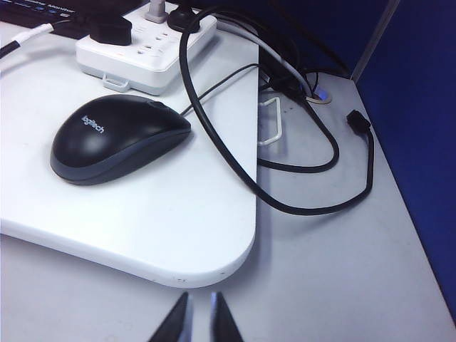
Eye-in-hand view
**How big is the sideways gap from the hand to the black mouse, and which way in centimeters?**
left 7 centimeters

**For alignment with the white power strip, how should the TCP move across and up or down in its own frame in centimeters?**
left 9 centimeters, up 2 centimeters

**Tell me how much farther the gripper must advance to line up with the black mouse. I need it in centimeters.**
13 centimeters

